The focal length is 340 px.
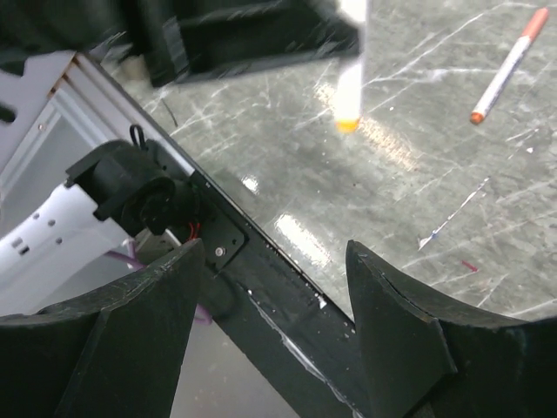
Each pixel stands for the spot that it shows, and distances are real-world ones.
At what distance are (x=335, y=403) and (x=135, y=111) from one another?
456 millimetres

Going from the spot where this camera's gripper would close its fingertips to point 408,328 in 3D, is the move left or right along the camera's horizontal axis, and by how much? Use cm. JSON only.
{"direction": "right", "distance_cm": 3.2}

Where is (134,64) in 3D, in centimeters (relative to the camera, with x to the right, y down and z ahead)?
(-6.2, -5.9, 13.9)

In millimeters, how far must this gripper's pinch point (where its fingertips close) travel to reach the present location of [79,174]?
242

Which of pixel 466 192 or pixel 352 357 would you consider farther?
pixel 352 357

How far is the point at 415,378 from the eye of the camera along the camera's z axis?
0.226 ft

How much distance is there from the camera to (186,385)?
43.6 cm

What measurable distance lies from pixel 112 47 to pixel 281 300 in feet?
1.07

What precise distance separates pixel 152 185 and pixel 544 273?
38.6cm

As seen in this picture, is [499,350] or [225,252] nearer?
[499,350]

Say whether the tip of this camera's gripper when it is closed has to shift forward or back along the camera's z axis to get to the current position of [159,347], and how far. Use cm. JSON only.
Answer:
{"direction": "back", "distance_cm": 5.0}

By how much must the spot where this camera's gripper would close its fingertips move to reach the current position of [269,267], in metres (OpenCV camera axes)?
(-0.014, 0.054, 0.263)

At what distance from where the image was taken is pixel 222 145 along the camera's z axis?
44.1 centimetres

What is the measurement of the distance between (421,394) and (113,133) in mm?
524

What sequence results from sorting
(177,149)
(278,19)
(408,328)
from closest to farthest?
(408,328) → (278,19) → (177,149)

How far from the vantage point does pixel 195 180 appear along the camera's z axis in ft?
1.47

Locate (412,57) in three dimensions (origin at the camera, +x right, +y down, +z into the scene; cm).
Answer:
(14.1, -16.7, 37.7)

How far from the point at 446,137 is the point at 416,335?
0.34 metres

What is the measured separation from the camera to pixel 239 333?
16.39 inches

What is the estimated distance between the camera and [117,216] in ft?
1.01

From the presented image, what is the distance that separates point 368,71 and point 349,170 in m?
0.12

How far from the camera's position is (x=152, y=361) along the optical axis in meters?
0.09

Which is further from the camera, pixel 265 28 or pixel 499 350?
pixel 265 28

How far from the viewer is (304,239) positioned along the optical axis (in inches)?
15.88

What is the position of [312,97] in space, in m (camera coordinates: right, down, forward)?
(0.032, -0.131, 0.408)

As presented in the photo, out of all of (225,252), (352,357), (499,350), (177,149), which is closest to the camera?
(499,350)

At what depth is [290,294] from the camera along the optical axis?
403 millimetres
